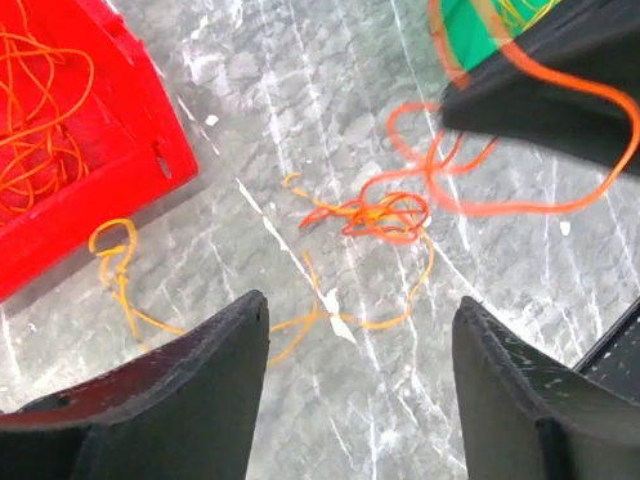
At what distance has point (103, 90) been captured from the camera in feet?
0.98

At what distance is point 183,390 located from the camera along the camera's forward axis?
8.8 cm

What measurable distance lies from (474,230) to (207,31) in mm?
207

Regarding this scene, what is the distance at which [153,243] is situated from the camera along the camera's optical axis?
30.4 cm

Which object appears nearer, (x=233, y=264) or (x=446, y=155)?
(x=233, y=264)

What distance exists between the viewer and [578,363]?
355 mm

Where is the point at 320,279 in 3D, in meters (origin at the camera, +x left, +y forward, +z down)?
(-0.001, 0.320, 0.023)

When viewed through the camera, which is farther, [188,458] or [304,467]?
[304,467]

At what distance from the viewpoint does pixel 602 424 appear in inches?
2.50

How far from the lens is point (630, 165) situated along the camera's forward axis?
0.17 metres

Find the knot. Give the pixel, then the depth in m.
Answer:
(381, 214), 0.341 m

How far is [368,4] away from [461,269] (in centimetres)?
19.3

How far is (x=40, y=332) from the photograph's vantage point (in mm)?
281

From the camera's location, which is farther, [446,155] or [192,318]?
[446,155]

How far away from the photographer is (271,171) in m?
0.33

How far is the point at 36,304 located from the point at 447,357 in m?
0.22

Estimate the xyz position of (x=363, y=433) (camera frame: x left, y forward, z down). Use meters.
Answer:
(-0.024, 0.303, 0.106)

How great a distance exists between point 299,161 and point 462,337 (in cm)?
22.9
